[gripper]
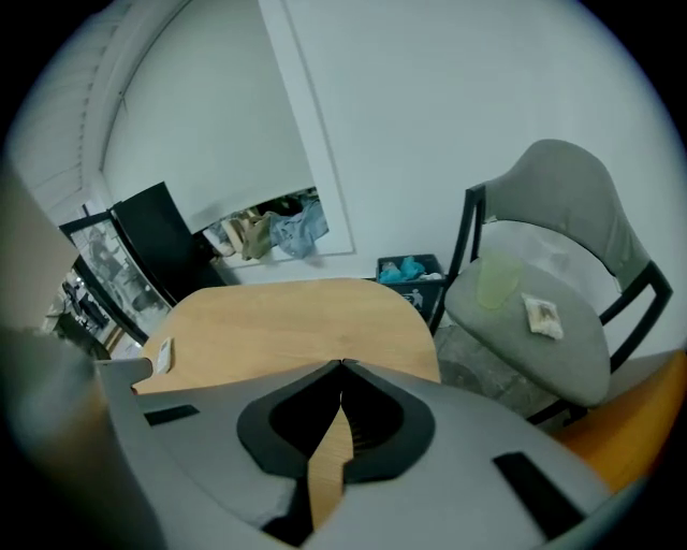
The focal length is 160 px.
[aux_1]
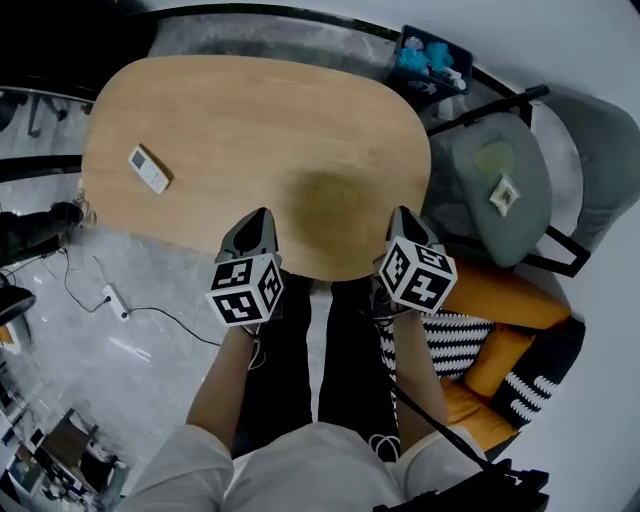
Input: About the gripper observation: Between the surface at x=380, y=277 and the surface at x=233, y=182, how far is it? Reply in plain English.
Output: Best guess: 1.105 meters.
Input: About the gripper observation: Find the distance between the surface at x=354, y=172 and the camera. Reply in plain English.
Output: I'd estimate 0.603 meters.
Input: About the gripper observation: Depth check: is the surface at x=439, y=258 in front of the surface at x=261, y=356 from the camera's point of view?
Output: No.
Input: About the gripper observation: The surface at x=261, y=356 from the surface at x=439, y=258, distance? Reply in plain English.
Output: Looks like 0.846 meters.
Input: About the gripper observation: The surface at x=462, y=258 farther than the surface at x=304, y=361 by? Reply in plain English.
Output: Around 0.089 meters deeper.
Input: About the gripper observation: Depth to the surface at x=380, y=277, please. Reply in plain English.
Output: 0.654 meters, roughly.
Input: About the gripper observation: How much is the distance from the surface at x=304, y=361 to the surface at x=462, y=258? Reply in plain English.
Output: About 0.422 meters apart.
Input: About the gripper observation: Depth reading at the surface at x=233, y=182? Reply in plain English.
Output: 0.866 meters.
